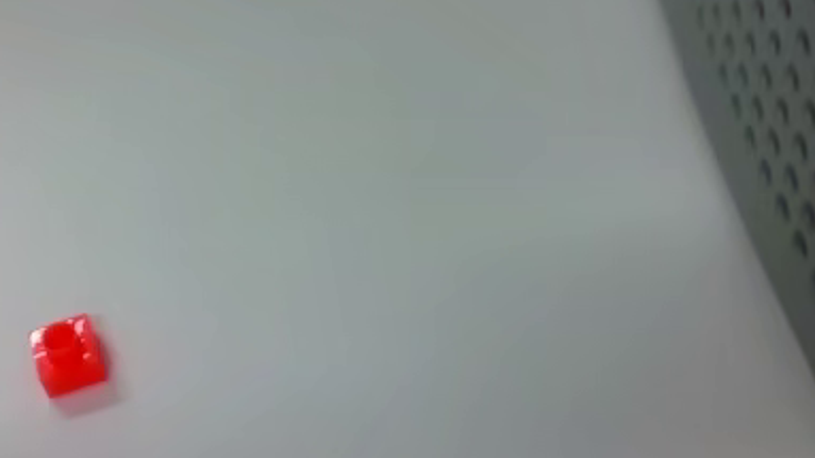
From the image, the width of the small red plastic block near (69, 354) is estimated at 1.6 cm.
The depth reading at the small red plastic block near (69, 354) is 31.7 cm.
